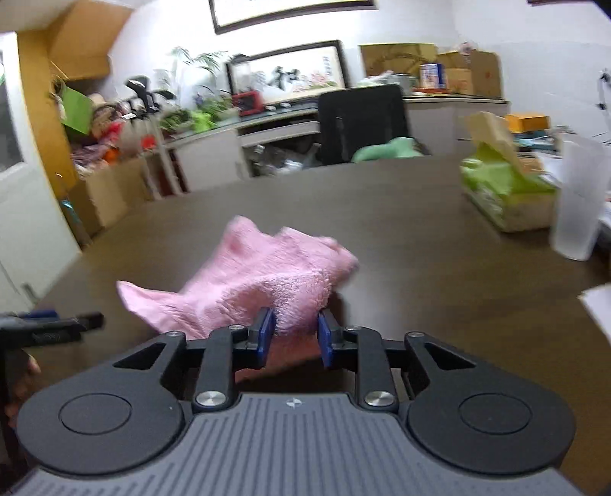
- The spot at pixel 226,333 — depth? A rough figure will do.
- 9 cm.
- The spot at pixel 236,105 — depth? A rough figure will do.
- 161 cm.
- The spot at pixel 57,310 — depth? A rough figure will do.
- 33 cm.
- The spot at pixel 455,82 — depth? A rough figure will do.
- 136 cm.
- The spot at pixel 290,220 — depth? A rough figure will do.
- 41 cm.
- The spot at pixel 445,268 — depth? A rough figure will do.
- 26 cm.
